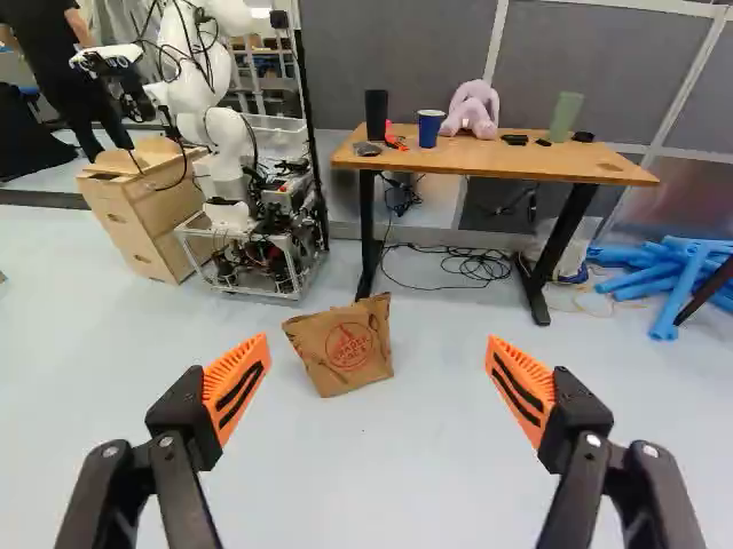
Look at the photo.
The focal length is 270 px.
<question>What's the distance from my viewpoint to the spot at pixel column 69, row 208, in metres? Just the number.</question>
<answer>2.081</answer>
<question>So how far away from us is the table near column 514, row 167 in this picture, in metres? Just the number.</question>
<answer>0.871</answer>
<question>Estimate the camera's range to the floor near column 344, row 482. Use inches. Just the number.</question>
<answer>32.1</answer>
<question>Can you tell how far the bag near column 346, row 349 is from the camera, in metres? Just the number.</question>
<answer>0.975</answer>
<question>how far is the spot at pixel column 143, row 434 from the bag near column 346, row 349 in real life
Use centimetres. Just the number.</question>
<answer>71.0</answer>
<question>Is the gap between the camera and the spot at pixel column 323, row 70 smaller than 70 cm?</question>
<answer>no</answer>
